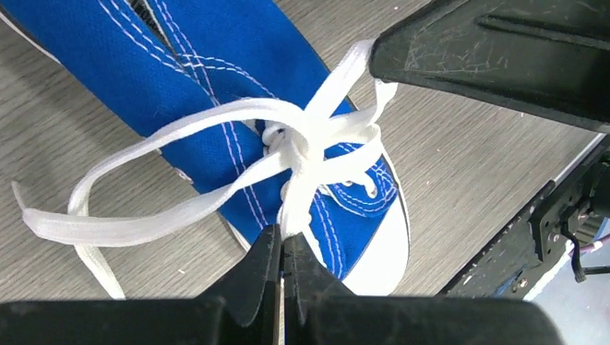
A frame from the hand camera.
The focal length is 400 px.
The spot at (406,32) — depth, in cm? Approximately 13.0 centimeters.
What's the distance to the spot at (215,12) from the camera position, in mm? I'd say 138 millimeters.
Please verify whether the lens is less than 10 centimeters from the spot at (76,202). No
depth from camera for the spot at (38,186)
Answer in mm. Depth: 150 millimeters.
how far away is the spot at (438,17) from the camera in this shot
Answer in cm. 12.7 centimeters from the camera.
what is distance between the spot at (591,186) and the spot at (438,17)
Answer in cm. Close to 37.5 centimeters.
